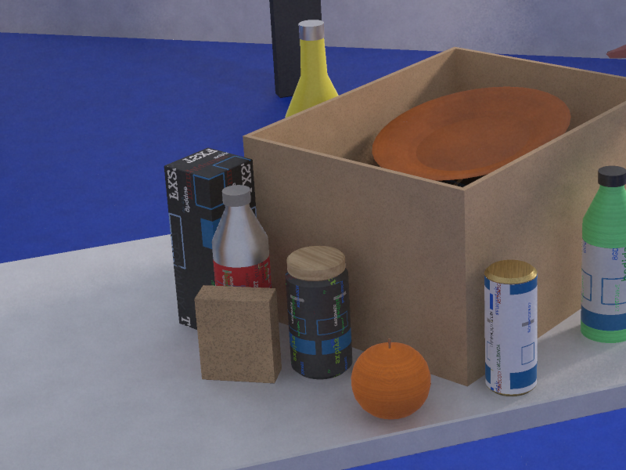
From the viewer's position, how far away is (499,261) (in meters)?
1.568

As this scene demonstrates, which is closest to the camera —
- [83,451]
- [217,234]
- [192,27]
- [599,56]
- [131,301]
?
[83,451]

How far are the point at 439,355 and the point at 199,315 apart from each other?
256 millimetres

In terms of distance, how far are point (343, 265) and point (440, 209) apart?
0.126 meters

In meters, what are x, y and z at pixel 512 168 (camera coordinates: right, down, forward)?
(0.205, -0.068, 1.580)

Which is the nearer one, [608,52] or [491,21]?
[608,52]

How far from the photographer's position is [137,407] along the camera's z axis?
1602 mm

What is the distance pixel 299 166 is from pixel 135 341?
0.281m

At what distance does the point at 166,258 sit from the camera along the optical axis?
195.4 cm

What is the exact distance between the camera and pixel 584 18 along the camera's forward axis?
193.12 inches

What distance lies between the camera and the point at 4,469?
4.932ft

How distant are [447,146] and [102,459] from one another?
57.1 centimetres

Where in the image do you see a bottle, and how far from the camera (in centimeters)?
(605, 260), 164.1 centimeters

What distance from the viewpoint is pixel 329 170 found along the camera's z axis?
1.633m

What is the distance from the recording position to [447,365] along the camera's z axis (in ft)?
5.298

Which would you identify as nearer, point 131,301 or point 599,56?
point 131,301

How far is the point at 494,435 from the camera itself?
1565mm

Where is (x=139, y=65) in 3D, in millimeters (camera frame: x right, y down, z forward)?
(-580, -566, 5141)

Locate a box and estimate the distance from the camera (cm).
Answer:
(238, 334), 161.9 cm
